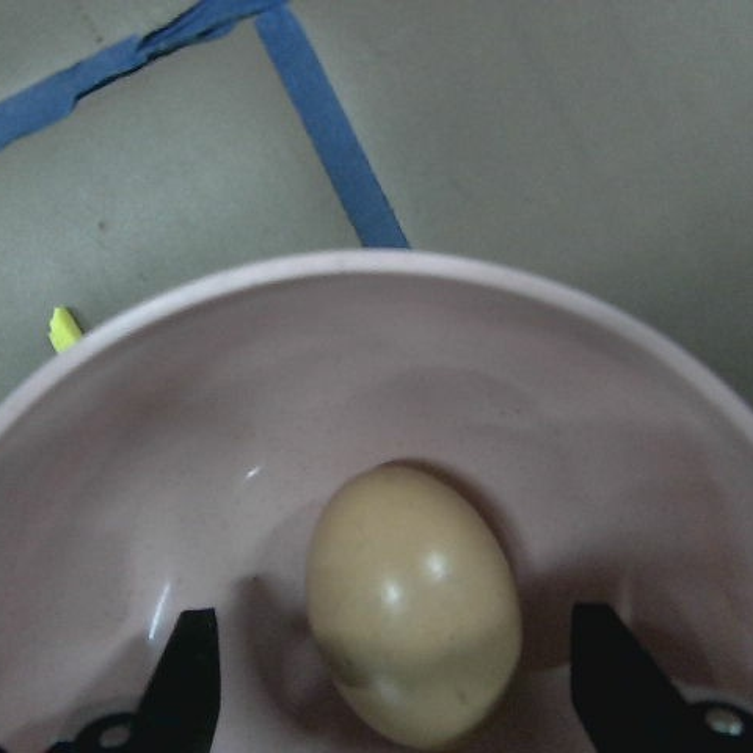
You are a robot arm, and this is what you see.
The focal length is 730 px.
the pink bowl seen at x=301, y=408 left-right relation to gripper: left
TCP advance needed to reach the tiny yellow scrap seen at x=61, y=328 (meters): 0.018
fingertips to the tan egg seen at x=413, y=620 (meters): 0.021
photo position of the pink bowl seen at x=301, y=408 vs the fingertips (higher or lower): higher
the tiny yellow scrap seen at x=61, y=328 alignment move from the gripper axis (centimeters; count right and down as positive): (-7.7, -6.8)
